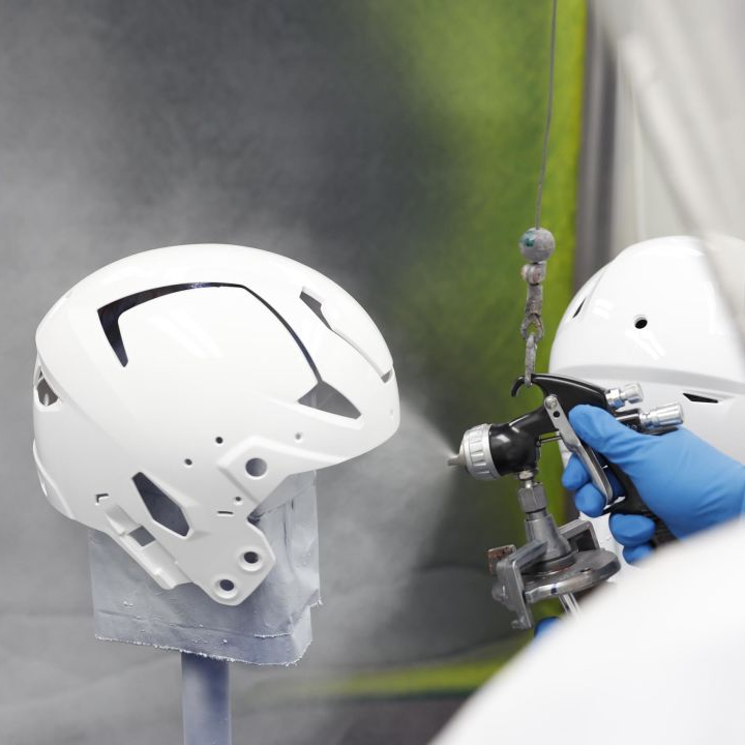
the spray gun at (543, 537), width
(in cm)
approx. 18 centimeters
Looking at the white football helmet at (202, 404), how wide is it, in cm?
approx. 23 centimeters
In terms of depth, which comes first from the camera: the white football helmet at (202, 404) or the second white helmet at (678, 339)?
the white football helmet
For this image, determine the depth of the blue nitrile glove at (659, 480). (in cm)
approx. 74 centimeters
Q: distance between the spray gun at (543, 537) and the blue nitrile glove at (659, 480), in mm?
approx. 114 millimeters
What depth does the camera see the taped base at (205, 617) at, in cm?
approx. 75 centimeters
